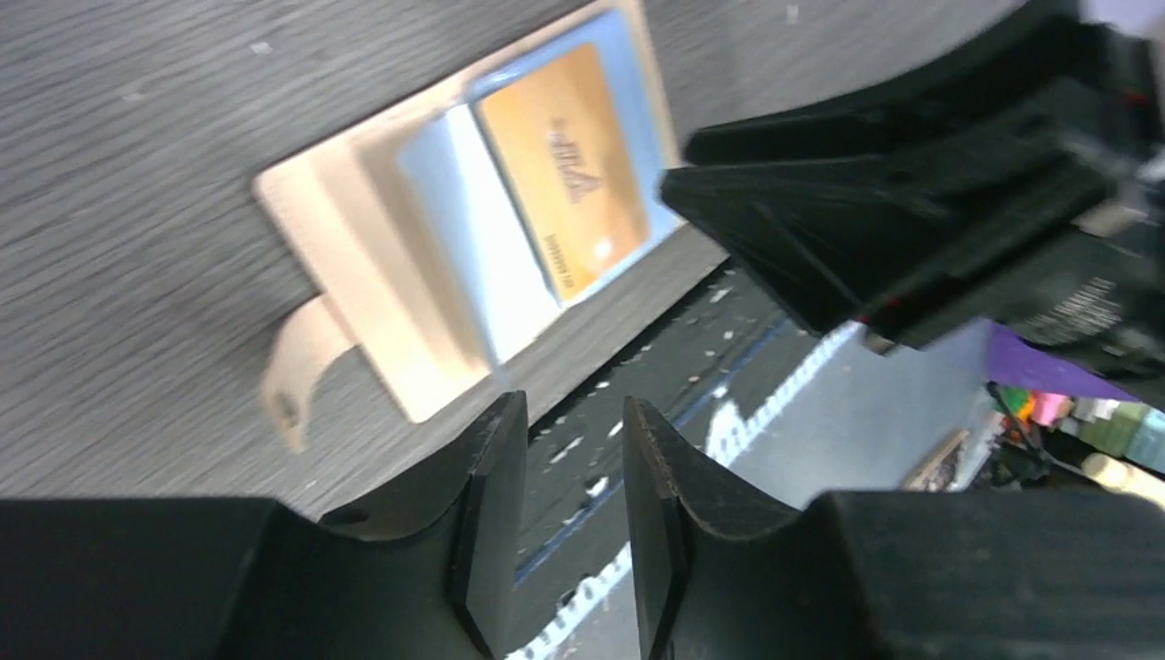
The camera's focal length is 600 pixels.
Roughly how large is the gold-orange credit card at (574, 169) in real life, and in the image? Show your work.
Real span: about 8.4 cm
Endpoints: (532, 72), (616, 263)
Apparent span = sqrt((616 - 532)^2 + (263 - 72)^2) = 209 px
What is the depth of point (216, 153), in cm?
16.3
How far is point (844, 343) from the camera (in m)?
0.436
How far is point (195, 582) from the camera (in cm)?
3.1
